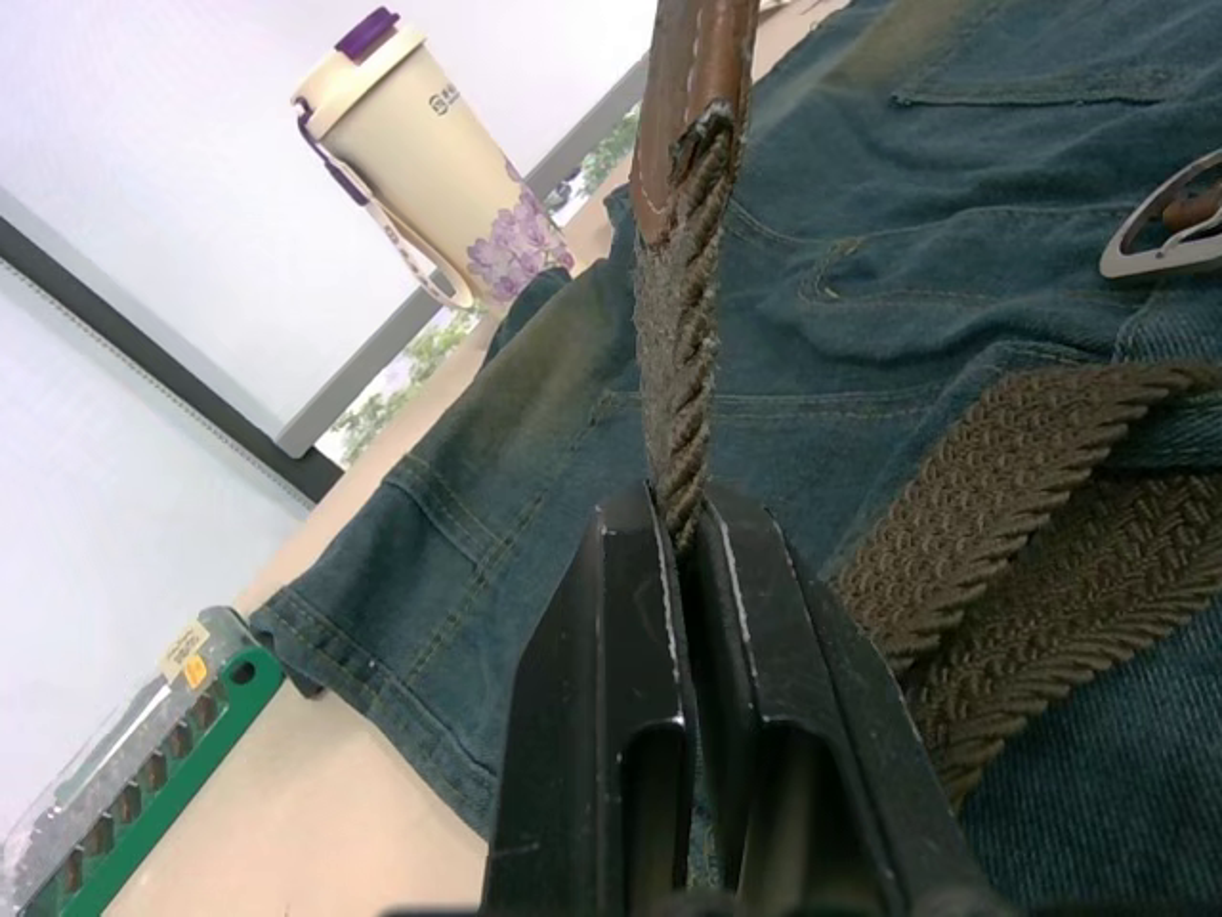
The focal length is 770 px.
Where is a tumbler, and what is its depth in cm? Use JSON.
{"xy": [411, 155], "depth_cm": 40.3}
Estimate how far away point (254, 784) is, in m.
0.337
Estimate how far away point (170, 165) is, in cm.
65.4
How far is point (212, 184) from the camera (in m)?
0.669
